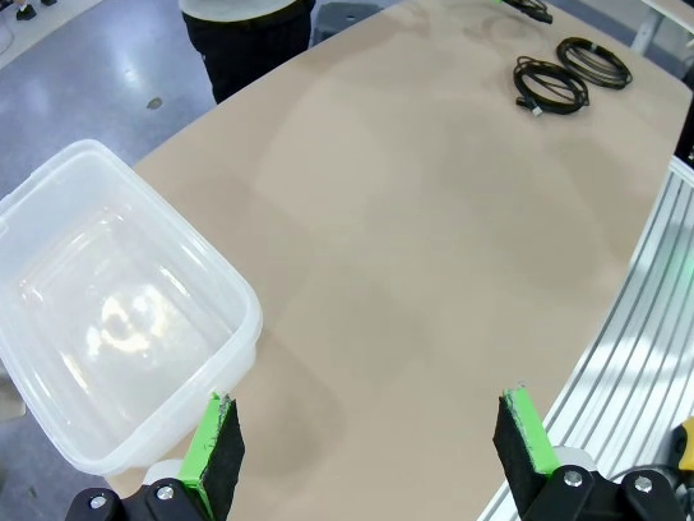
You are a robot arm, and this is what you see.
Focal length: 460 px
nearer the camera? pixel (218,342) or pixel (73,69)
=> pixel (218,342)
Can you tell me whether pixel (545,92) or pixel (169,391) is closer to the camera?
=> pixel (169,391)
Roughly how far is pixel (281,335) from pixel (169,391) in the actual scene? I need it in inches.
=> 5.1
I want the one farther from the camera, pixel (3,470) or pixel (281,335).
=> pixel (3,470)
